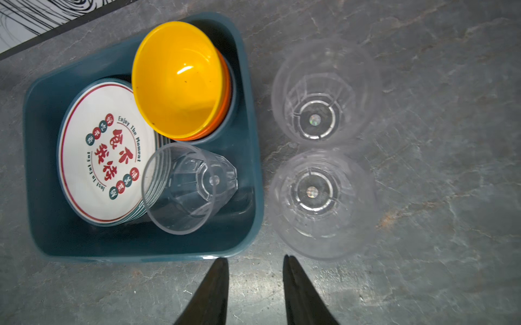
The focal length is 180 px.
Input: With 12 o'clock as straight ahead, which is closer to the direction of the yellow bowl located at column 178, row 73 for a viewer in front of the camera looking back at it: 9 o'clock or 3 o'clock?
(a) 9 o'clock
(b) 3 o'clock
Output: b
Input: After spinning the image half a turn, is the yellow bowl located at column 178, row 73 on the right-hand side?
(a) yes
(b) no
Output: a
